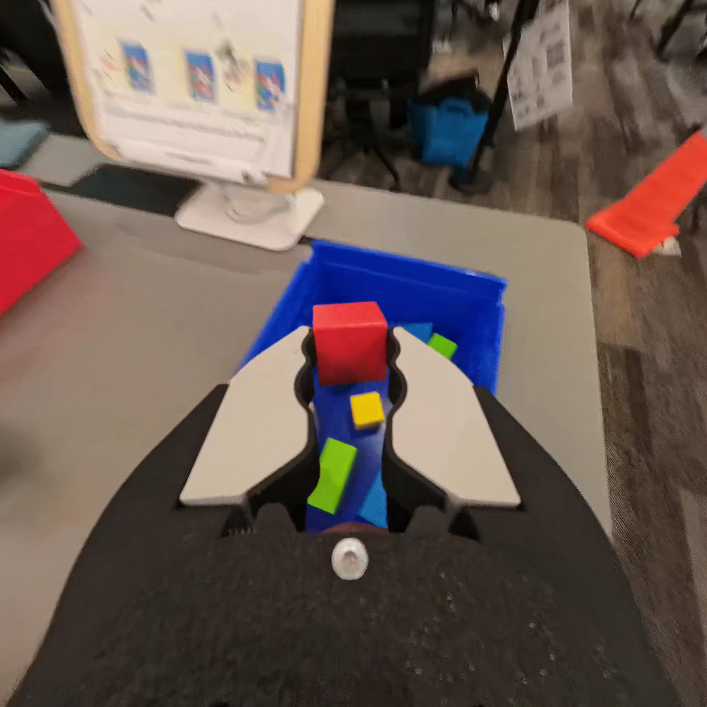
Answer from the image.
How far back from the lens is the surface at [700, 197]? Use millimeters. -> The surface at [700, 197] sits about 1587 millimeters away.
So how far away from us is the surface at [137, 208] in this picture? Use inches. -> Maybe 21.3 inches.
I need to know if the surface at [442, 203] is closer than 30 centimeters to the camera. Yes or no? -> no
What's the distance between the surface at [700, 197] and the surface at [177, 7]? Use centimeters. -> Around 245.6 centimeters.
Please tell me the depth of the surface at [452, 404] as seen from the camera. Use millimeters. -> I'd estimate 86 millimeters.
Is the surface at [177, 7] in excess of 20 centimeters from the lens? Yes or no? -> yes
